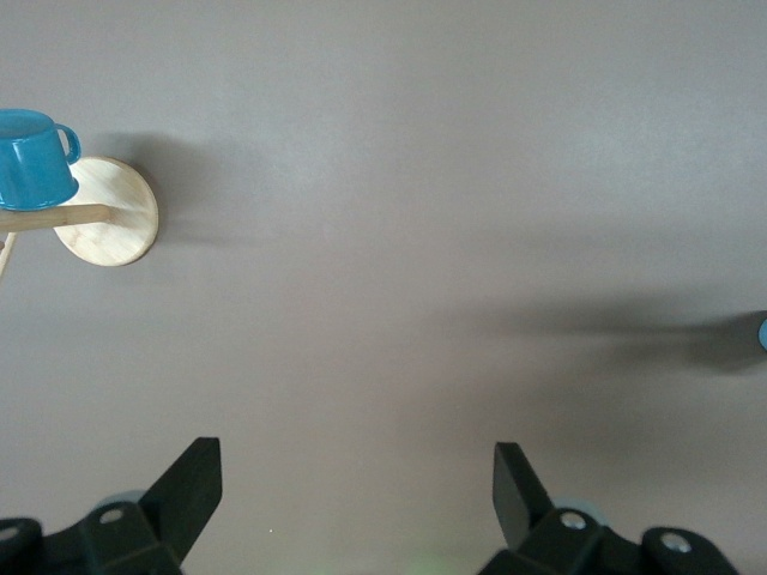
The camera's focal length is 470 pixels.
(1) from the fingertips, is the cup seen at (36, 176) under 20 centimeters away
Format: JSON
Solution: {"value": false}
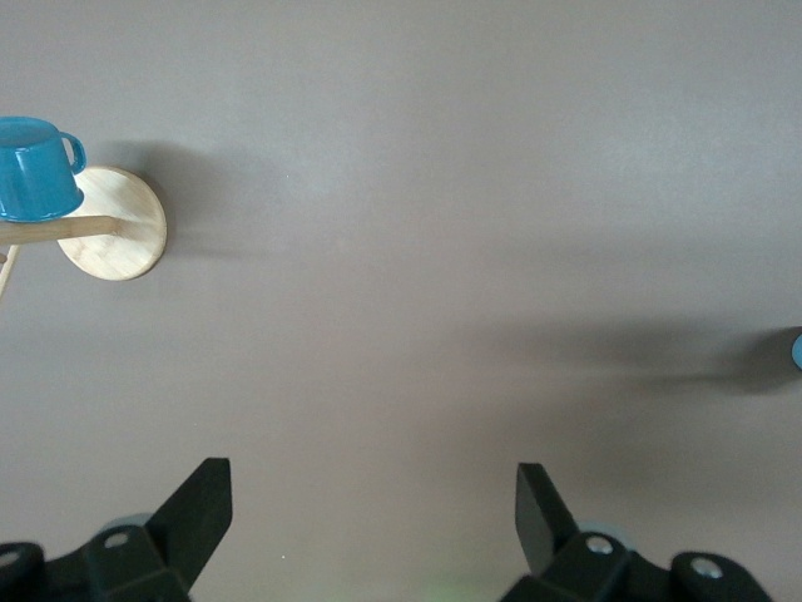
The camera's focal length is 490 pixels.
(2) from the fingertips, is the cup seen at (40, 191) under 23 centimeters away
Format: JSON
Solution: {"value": false}
